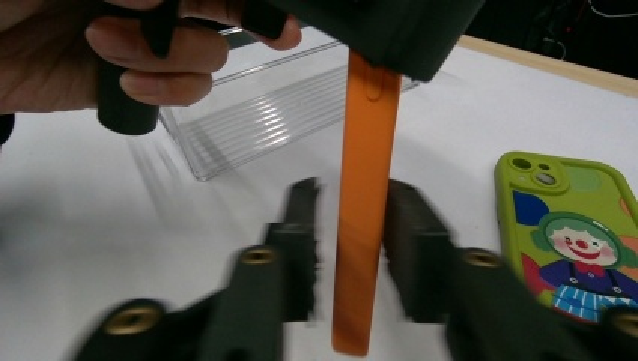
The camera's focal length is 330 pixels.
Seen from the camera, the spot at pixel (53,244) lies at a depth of 8.7 in.
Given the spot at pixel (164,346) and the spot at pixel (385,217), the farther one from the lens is the spot at pixel (385,217).
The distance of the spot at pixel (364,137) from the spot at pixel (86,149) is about 12.7 in.
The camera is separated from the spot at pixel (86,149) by 11.9 in.
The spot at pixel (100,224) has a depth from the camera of 9.0 in.
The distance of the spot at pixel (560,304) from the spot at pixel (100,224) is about 11.0 in.
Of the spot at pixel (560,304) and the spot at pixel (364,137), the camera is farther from the spot at pixel (560,304).
